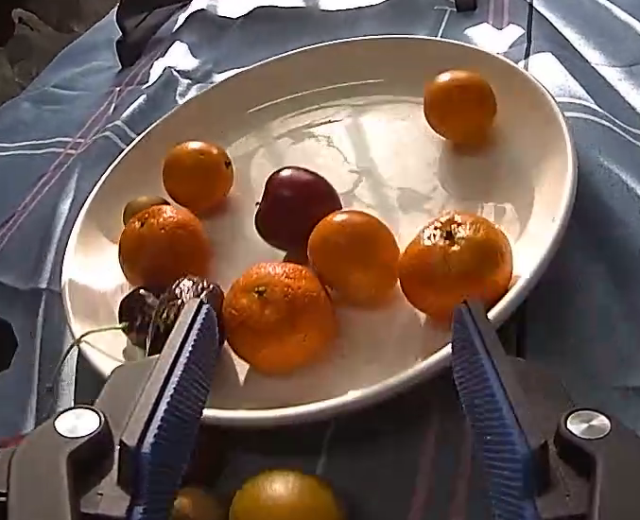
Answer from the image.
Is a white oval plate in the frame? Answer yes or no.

Yes

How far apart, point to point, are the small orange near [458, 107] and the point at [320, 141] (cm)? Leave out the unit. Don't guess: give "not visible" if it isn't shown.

8.9

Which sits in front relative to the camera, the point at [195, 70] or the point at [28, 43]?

point at [195, 70]

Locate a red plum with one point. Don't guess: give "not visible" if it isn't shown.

[298, 203]

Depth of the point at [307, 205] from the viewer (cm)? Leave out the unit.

25.9

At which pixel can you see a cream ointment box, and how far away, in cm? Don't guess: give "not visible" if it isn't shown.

not visible

